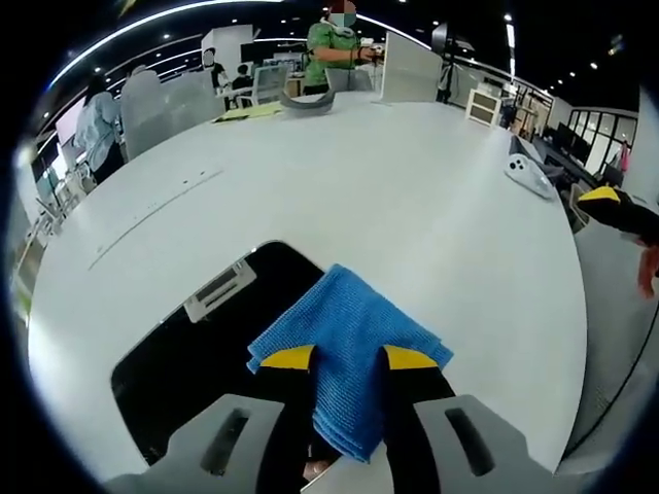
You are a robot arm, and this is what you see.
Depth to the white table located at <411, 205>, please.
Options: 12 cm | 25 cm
25 cm
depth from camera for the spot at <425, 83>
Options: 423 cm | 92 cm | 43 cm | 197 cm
92 cm
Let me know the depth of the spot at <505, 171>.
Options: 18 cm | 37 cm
37 cm
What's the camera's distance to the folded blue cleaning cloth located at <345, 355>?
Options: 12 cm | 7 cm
12 cm
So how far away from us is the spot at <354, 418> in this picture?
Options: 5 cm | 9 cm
9 cm
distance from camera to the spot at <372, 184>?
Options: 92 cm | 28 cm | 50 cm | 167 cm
28 cm
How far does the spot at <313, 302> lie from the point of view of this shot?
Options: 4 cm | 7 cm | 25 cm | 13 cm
13 cm
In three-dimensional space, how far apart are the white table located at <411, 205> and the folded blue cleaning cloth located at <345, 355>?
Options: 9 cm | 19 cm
19 cm
